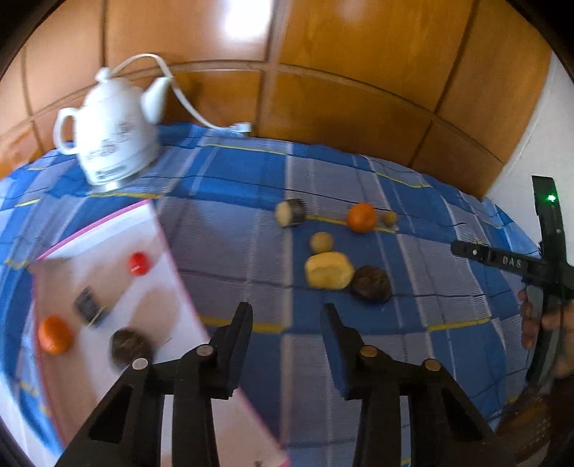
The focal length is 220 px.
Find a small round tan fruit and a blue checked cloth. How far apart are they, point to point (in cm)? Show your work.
Small round tan fruit: pixel (321, 242), depth ≈ 25.0 cm
Blue checked cloth: pixel (216, 187), depth ≈ 29.4 cm
Difference across the image ≈ 16.1 cm
Depth difference = 29.4 − 25.0 = 4.4 cm
Total distance = √(difference across the image² + depth difference²) = √(16.1² + 4.4²) = 16.7 cm
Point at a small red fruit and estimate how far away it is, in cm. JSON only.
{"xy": [138, 265], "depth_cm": 18.3}
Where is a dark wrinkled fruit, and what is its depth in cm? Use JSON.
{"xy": [369, 282], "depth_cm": 22.2}
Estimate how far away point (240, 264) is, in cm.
23.2
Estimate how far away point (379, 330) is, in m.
0.212
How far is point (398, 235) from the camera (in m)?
0.311
